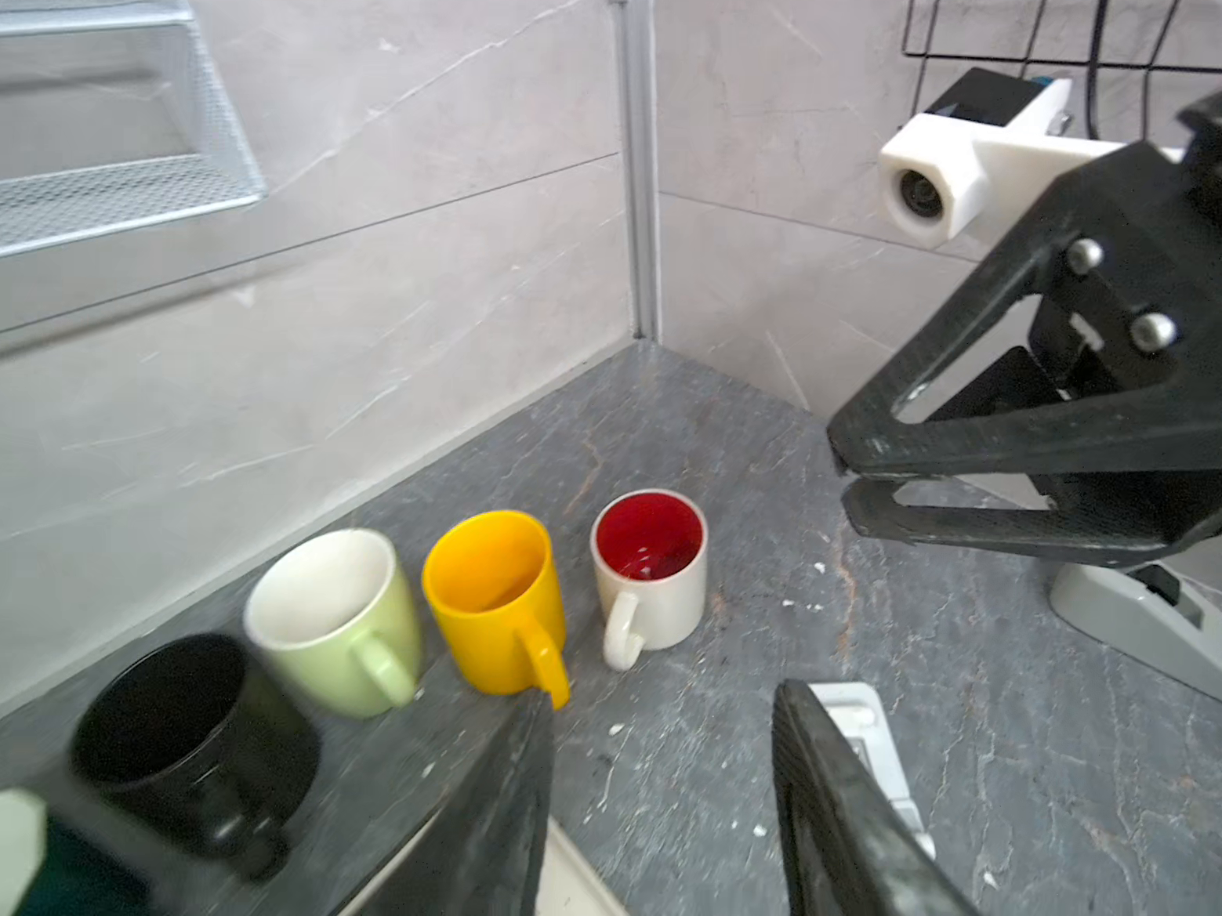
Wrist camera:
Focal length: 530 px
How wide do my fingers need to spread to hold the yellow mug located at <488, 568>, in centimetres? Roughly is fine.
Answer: About 8 cm.
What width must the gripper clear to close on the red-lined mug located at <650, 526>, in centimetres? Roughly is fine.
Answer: About 7 cm.
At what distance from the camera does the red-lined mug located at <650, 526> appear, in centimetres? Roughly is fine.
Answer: About 42 cm.
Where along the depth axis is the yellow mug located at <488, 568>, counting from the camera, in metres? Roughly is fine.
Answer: About 0.39 m.
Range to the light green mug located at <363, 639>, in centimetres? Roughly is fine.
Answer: About 31 cm.
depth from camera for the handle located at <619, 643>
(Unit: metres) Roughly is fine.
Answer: About 0.34 m.
